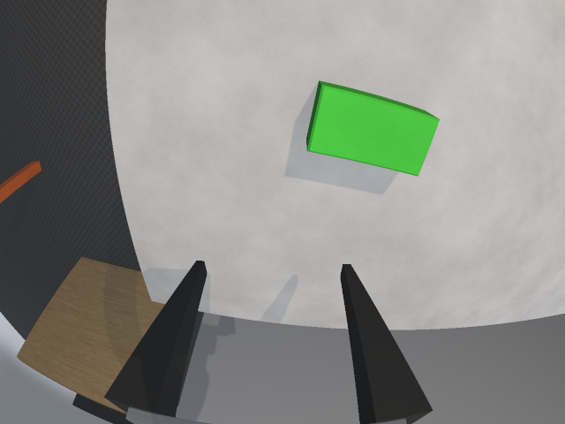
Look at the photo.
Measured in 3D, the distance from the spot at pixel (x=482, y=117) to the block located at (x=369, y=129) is 9.2 centimetres.
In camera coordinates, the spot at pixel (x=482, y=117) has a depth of 14.2 centimetres.
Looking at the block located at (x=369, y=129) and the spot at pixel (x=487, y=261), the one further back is the spot at pixel (x=487, y=261).
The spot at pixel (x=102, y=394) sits 81.7 centimetres from the camera.
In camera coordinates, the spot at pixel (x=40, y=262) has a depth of 156.4 centimetres.
